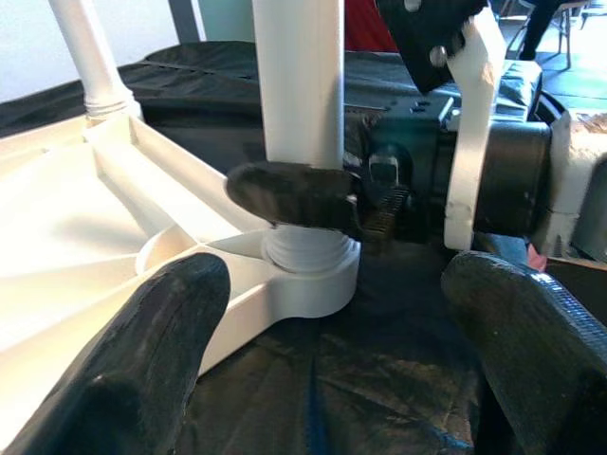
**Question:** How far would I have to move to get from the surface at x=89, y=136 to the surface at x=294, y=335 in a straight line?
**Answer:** 28.9 cm

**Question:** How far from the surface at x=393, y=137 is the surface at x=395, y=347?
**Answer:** 11.0 cm

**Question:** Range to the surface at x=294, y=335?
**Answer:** 20.9 cm

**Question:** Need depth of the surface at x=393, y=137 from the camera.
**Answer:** 15.0 cm

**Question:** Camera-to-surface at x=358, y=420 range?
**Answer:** 17.4 cm

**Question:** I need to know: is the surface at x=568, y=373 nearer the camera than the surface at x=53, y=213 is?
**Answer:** yes

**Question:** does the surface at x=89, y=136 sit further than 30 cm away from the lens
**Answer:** yes

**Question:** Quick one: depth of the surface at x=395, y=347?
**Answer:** 20.1 cm

